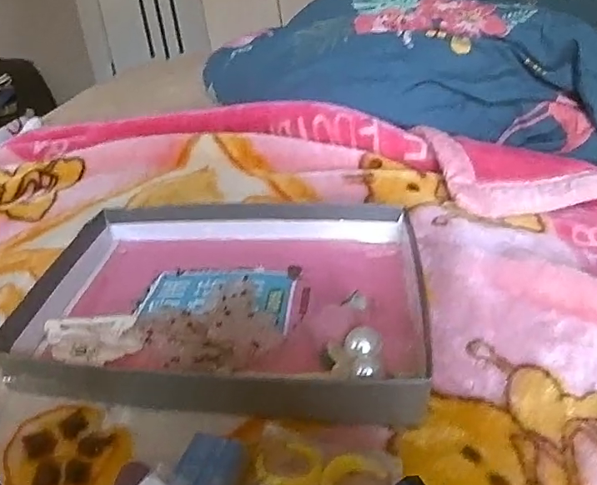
Input: What's the range from the camera to the rumpled quilt at (452, 55)?
Output: 0.625 metres.
Input: What's the range from the camera to the spot at (503, 292)?
Output: 0.397 metres.
Input: What's the range from the camera to the spot at (348, 62)?
Output: 0.674 metres.
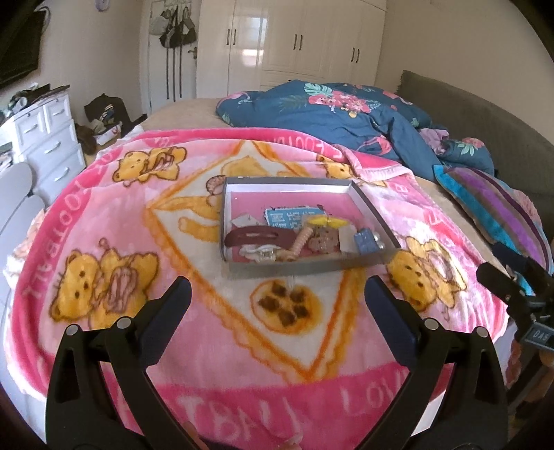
Input: What's the range from the camera to the pink bear blanket at (104, 221)?
Output: 0.326 metres.
Input: What's the range from the camera to the spot at (272, 320)?
Output: 0.253 metres.
Input: What's the range from the camera to the shallow grey tray at (301, 267)?
Output: 0.304 metres.
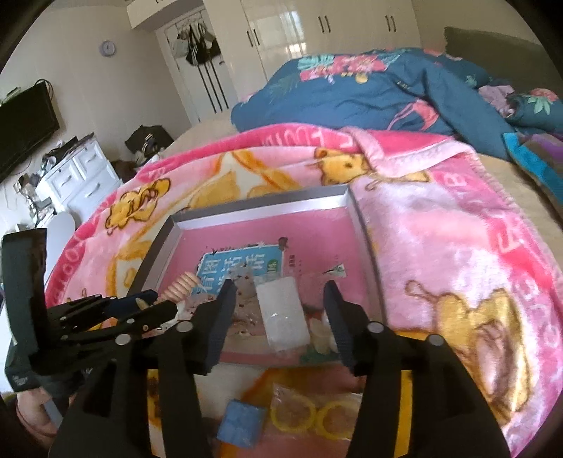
Input: What's the range from the camera to the spot at (161, 93)?
Output: 2.152 metres.
Input: What's the range from the camera to the white packet at (285, 310)?
Output: 0.196 metres.
Input: What's the range from the camera to the spot at (188, 243)?
Output: 0.340 metres.
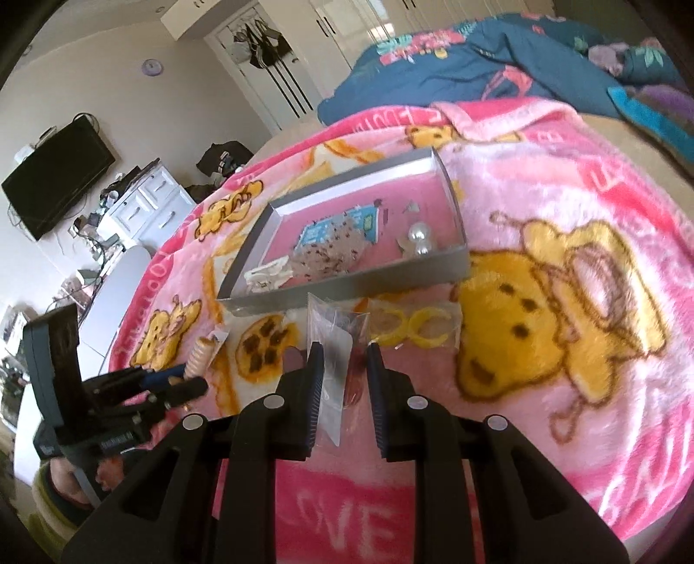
Input: What's the range from the camera to the shallow grey tray at (360, 282)?
Output: 0.252 metres.
Input: What's the range from the camera to the white packet at (269, 276)?
Output: 0.320 metres.
Input: What's the range from the camera to the spot at (135, 157)?
Output: 1.368 metres.
